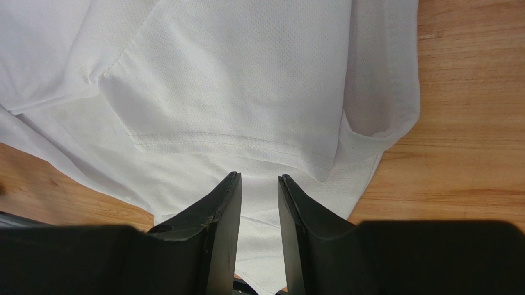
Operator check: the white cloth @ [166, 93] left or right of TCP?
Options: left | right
left

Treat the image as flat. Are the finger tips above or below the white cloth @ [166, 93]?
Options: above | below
below

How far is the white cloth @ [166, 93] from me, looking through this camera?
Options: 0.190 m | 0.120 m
0.190 m

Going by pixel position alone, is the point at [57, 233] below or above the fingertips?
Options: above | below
below

